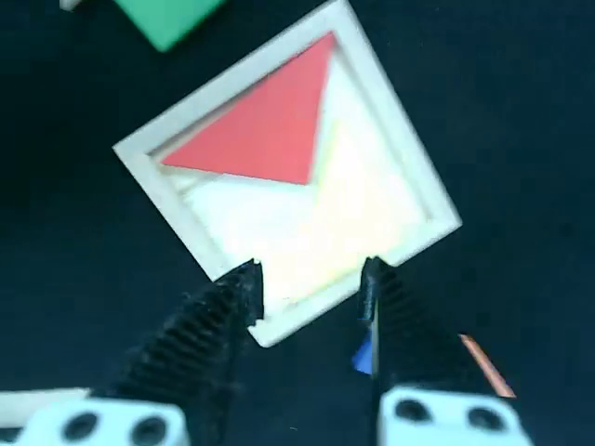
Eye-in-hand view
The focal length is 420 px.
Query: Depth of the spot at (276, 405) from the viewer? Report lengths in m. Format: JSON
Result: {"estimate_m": 0.240}
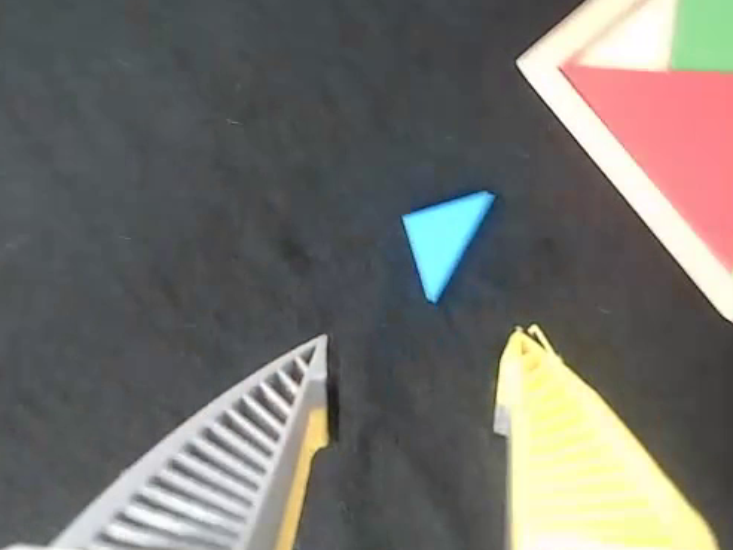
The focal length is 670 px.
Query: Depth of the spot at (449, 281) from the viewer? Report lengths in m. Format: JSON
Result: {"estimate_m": 0.268}
